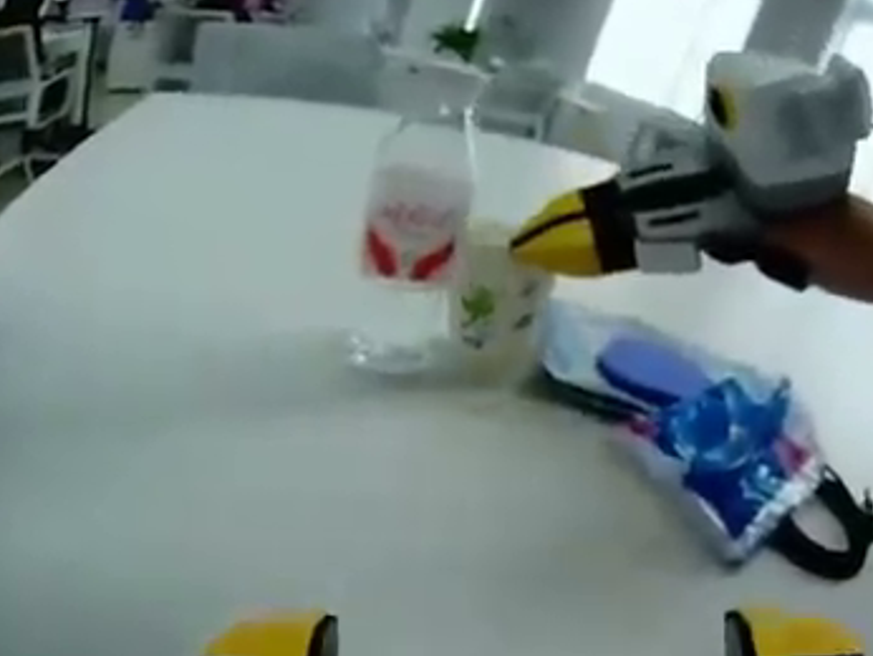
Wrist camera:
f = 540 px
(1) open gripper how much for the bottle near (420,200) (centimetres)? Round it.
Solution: Best guess: 5 cm.
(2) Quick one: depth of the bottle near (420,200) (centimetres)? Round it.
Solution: About 25 cm.
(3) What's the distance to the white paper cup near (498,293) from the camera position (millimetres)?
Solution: Around 307 mm.
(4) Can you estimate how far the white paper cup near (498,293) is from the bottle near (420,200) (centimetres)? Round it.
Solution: approx 8 cm
